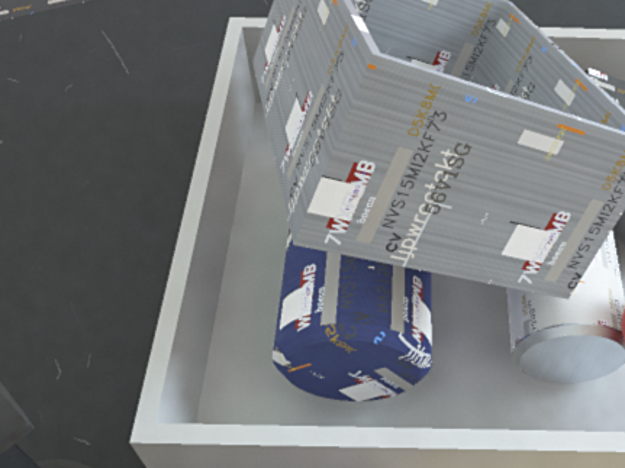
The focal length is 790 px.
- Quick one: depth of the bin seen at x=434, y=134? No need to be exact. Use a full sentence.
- The depth of the bin seen at x=434, y=134 is 314 mm.
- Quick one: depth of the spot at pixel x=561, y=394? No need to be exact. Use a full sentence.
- The depth of the spot at pixel x=561, y=394 is 446 mm.
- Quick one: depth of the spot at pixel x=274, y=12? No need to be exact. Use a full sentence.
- The depth of the spot at pixel x=274, y=12 is 462 mm.
